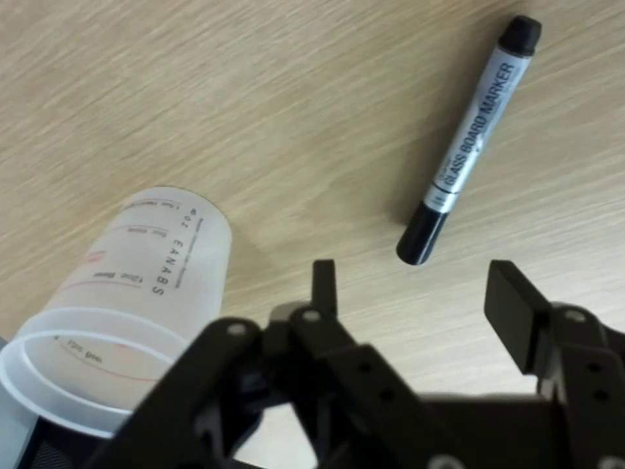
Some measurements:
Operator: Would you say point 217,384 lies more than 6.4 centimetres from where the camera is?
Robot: Yes
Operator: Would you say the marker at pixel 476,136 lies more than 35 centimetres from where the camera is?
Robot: No
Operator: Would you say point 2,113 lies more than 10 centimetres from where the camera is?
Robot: Yes
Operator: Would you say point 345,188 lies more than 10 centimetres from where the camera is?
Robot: Yes
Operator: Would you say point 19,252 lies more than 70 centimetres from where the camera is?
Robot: No
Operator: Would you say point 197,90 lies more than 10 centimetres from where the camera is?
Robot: Yes
